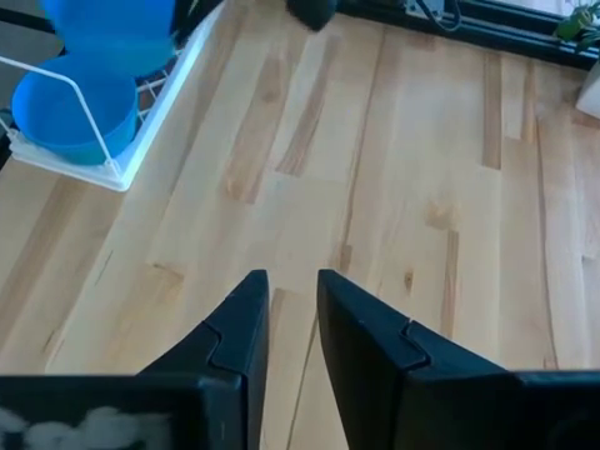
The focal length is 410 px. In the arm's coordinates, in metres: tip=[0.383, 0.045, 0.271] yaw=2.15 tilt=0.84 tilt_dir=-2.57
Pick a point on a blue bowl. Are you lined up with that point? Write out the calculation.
Blue bowl: pixel (49, 116)
Where the gripper would land if it went straight down: (272, 392)
Error right in the image ≈ -0.238 m
Error up in the image ≈ 0.267 m
Image right, in the arm's axes = (cos(yaw), sin(yaw)) = (cos(2.15), sin(2.15)) = (-0.547, 0.837)
Image up, in the arm's axes = (-sin(yaw), cos(yaw)) = (-0.837, -0.547)
Move = error right × image right + error up × image up = -0.238 × (-0.547, 0.837) + 0.267 × (-0.837, -0.547) = (-0.093, -0.345) m
Target = tip + move = (0.383, 0.045) + (-0.093, -0.345) = (0.290, -0.300) m
Length of the move = √((-0.093)² + (-0.345)²) = 0.357 m
Lined up (within 0.02 m)? 0.357 ≥ 0.02, so no
